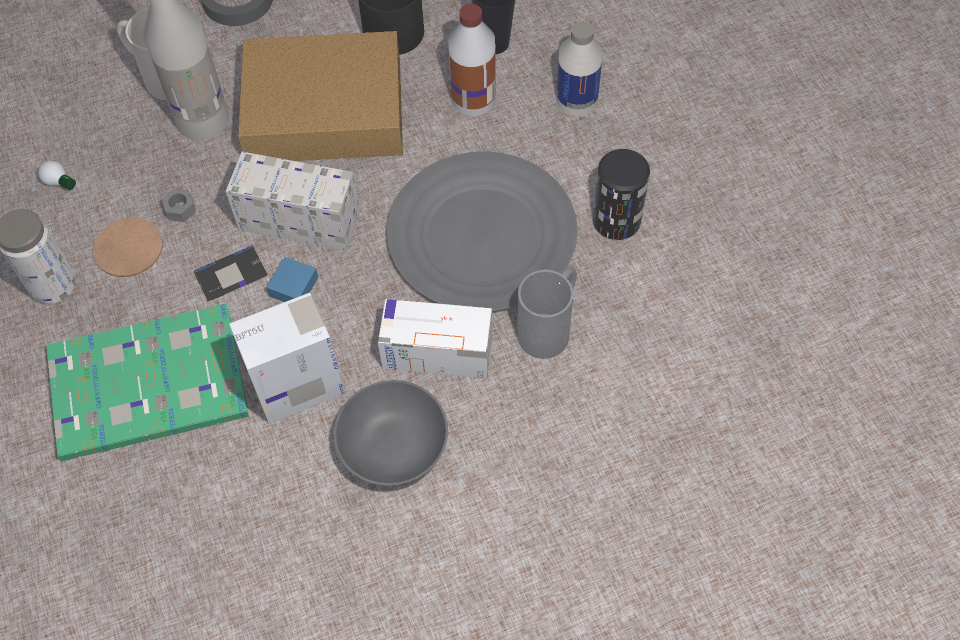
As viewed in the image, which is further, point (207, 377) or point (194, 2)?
point (194, 2)

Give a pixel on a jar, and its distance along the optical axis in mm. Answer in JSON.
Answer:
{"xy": [35, 256], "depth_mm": 1538}

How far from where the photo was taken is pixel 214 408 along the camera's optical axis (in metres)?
1.541

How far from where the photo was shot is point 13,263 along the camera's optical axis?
1.546 meters

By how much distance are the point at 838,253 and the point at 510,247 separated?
17.21 inches

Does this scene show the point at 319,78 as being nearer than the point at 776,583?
No

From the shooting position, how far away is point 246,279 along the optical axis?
164.8 centimetres

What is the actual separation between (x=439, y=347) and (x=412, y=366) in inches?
2.70

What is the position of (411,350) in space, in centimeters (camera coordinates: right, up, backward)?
(-8.4, -3.8, -152.7)

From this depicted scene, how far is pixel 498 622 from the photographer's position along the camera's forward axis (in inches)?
55.97

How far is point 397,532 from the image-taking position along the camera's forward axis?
4.842 feet

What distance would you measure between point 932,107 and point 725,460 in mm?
640

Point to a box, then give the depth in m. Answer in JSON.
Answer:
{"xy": [294, 200], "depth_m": 1.595}

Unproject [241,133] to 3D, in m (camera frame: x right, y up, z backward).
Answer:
(-0.324, 0.254, -1.687)

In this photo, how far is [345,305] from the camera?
1627 mm

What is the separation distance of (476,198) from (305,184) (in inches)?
9.47

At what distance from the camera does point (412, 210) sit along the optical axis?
5.523 ft

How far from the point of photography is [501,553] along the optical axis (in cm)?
146.1

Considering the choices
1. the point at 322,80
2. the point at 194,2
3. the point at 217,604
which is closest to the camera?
the point at 217,604
